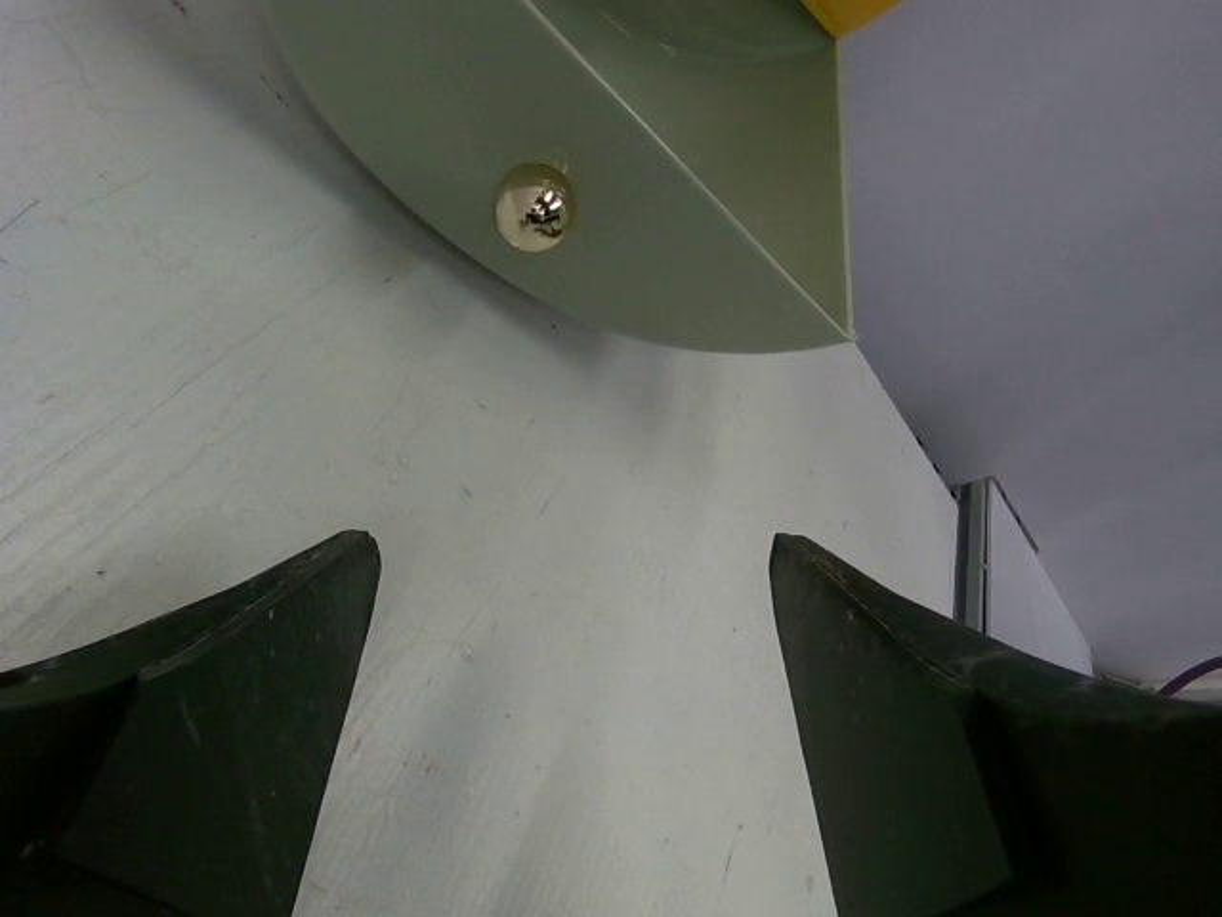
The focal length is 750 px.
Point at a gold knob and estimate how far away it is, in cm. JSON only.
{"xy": [531, 195], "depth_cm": 19.9}
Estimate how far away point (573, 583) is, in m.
0.246
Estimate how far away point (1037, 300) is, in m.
0.507
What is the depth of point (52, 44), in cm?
17.5
